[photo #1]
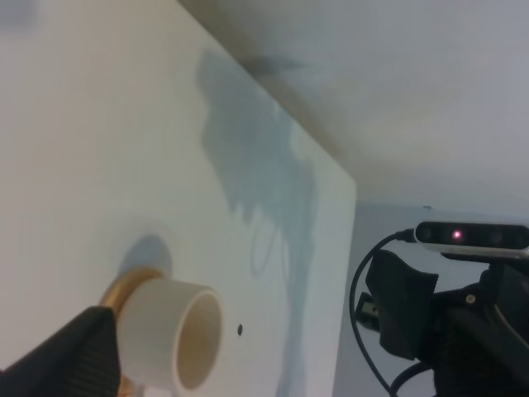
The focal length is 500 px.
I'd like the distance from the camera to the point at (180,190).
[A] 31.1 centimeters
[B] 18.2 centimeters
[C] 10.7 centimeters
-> A
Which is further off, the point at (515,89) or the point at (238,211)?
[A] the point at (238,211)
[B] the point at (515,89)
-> B
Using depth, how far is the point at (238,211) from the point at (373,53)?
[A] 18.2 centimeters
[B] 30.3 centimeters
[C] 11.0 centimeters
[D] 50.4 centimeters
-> A
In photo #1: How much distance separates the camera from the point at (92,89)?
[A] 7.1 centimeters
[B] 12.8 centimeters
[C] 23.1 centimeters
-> C
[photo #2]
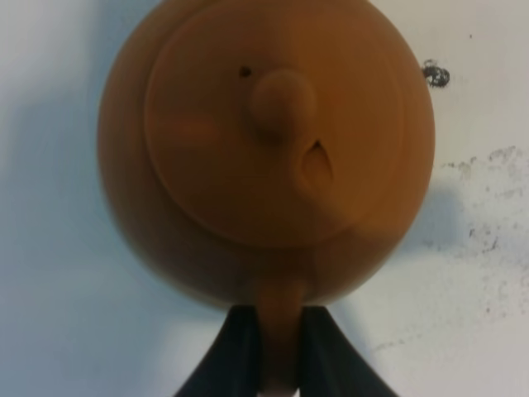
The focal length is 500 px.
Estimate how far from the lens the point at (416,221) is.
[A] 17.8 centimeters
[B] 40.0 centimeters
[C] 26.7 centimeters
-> A
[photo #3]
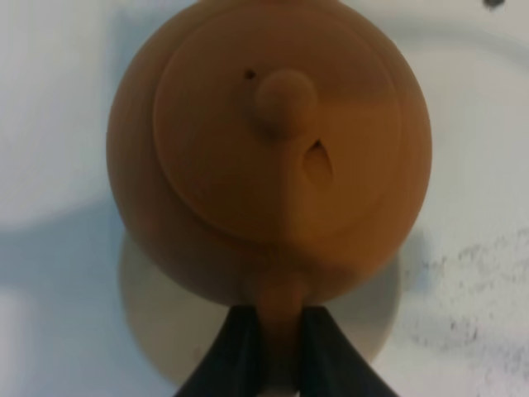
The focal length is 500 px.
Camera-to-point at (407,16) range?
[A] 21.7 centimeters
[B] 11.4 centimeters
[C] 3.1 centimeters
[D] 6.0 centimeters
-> A
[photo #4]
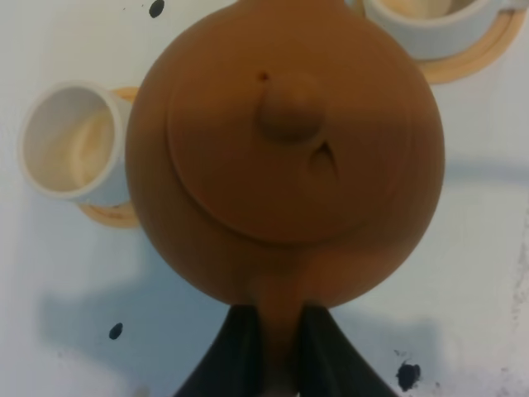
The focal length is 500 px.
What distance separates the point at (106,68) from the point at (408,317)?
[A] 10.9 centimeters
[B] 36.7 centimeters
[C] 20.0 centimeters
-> C
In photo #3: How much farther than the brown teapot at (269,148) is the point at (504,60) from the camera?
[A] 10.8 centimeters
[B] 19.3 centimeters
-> A
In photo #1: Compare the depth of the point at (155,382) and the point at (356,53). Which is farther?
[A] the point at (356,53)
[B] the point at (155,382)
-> A
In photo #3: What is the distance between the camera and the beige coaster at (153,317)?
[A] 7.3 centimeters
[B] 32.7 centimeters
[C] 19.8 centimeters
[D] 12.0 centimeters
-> C
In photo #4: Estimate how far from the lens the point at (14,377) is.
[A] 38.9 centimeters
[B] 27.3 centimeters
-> B
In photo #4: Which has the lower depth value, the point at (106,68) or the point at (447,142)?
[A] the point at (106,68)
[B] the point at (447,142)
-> B
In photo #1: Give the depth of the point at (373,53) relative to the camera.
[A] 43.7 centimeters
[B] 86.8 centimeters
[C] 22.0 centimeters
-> A
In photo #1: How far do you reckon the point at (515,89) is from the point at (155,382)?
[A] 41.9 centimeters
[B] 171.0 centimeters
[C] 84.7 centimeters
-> A
